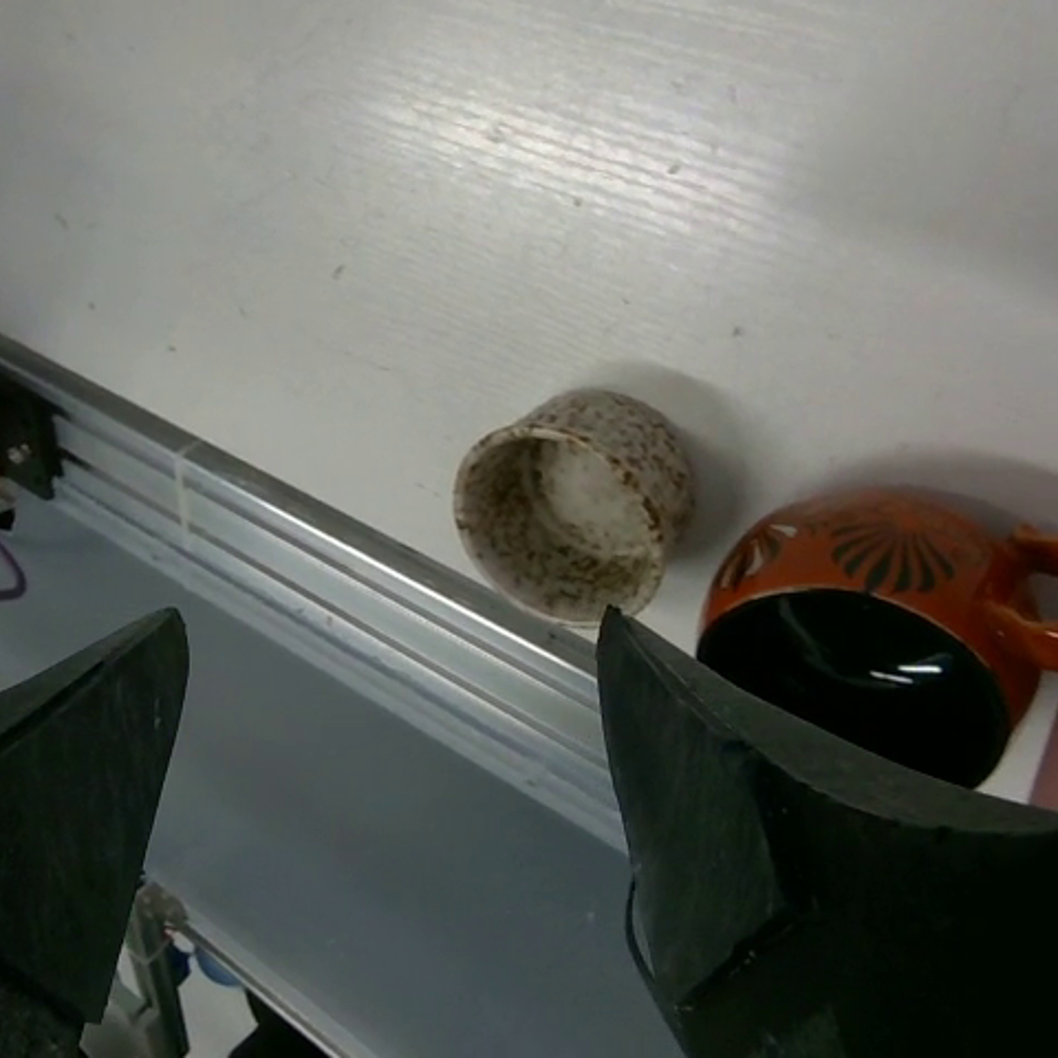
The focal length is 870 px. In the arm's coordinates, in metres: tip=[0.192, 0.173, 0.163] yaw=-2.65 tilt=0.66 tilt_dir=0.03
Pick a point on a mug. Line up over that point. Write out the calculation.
Mug: pixel (869, 611)
Going straight down, the gripper lands at: (707, 343)
Error right in the image ≈ 0.065 m
Error up in the image ≈ -0.035 m
Image right, in the arm's axes = (cos(yaw), sin(yaw)) = (cos(-2.65), sin(-2.65)) = (-0.882, -0.472)
Image up, in the arm's axes = (-sin(yaw), cos(yaw)) = (0.472, -0.882)
Move = error right * image right + error up * image up = 0.065 * (-0.882, -0.472) + (-0.035) * (0.472, -0.882) = (-0.074, 0.000) m
Goal = tip + move = (0.192, 0.173) + (-0.074, 0.000) = (0.118, 0.173) m
Length of the move = sqrt((-0.074)^2 + 0.000^2) = 0.074 m
Lined up before the move (within 0.02 m)? 0.074 >= 0.02, so no
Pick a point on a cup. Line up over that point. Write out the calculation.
Cup: pixel (574, 501)
Going straight down, the gripper lands at: (707, 343)
Error right in the image ≈ -0.033 m
Error up in the image ≈ -0.064 m
Image right, in the arm's axes = (cos(yaw), sin(yaw)) = (cos(-2.65), sin(-2.65)) = (-0.882, -0.472)
Image up, in the arm's axes = (-sin(yaw), cos(yaw)) = (0.472, -0.882)
Move = error right * image right + error up * image up = -0.033 * (-0.882, -0.472) + (-0.064) * (0.472, -0.882) = (-0.001, 0.072) m
Goal = tip + move = (0.192, 0.173) + (-0.001, 0.072) = (0.191, 0.245) m
Length of the move = sqrt((-0.001)^2 + 0.072^2) = 0.072 m
Lined up before the move (within 0.02 m)? 0.072 >= 0.02, so no
